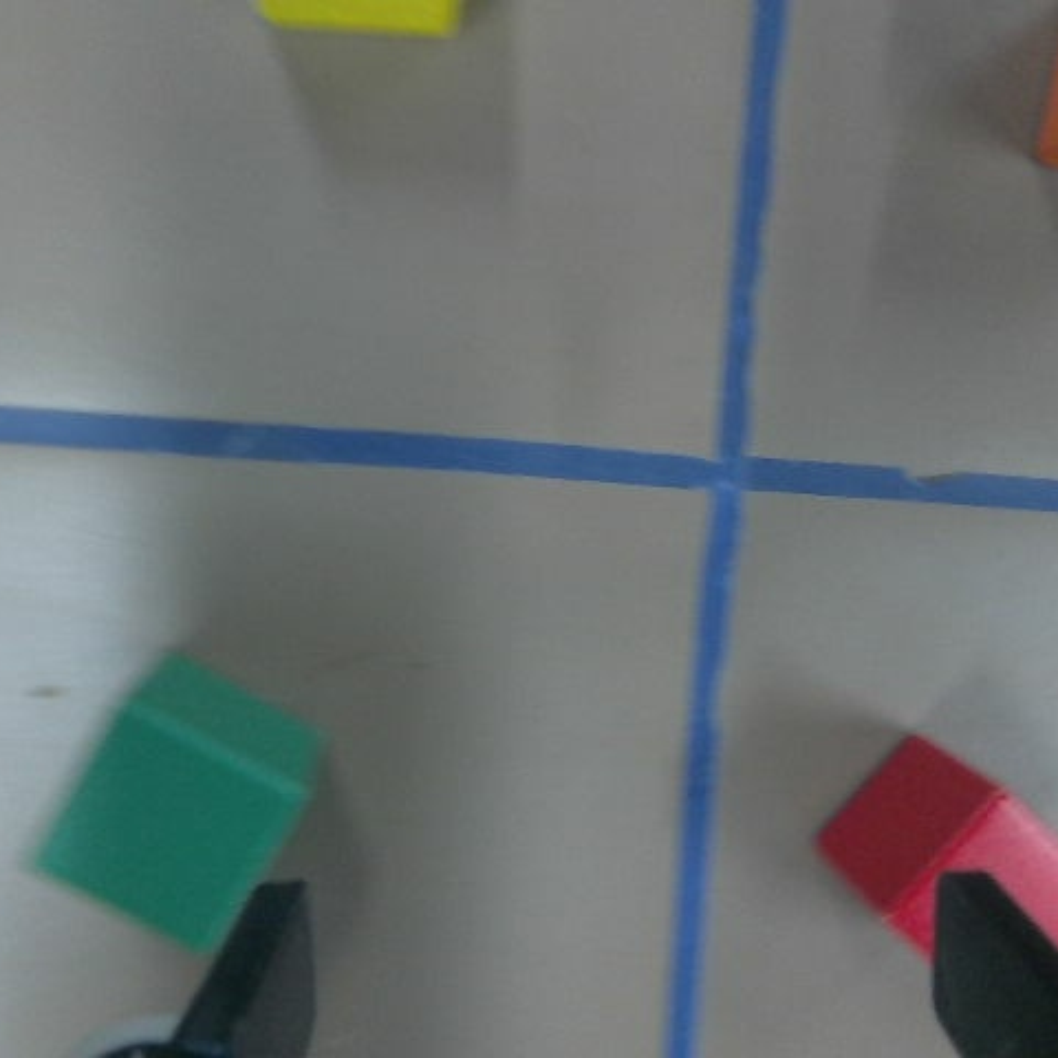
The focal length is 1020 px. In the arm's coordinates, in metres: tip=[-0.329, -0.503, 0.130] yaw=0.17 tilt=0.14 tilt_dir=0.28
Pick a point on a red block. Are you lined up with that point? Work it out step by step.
Red block: pixel (929, 816)
Spot straight below the gripper: (513, 681)
Gap right in the image ≈ 0.114 m
Gap up in the image ≈ -0.038 m
Image right, in the arm's axes = (cos(yaw), sin(yaw)) = (cos(0.17), sin(0.17)) = (0.986, 0.169)
Image up, in the arm's axes = (-sin(yaw), cos(yaw)) = (-0.169, 0.986)
Move = gap right × image right + gap up × image up = 0.114 × (0.986, 0.169) + (-0.038) × (-0.169, 0.986) = (0.119, -0.018) m
Target = tip + move = (-0.329, -0.503) + (0.119, -0.018) = (-0.210, -0.521) m
Distance to move = √(0.119² + (-0.018)²) = 0.120 m
Lined up (within 0.02 m)? 0.120 ≥ 0.02, so no
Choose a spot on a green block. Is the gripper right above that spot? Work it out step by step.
Green block: pixel (192, 787)
Spot straight below the gripper: (513, 681)
Gap right in the image ≈ -0.083 m
Gap up in the image ≈ -0.010 m
Image right, in the arm's axes = (cos(yaw), sin(yaw)) = (cos(0.17), sin(0.17)) = (0.986, 0.169)
Image up, in the arm's axes = (-sin(yaw), cos(yaw)) = (-0.169, 0.986)
Move = gap right × image right + gap up × image up = -0.083 × (0.986, 0.169) + (-0.010) × (-0.169, 0.986) = (-0.080, -0.024) m
Target = tip + move = (-0.329, -0.503) + (-0.080, -0.024) = (-0.409, -0.527) m
Distance to move = √((-0.080)² + (-0.024)²) = 0.084 m
Lined up (within 0.02 m)? 0.084 ≥ 0.02, so no
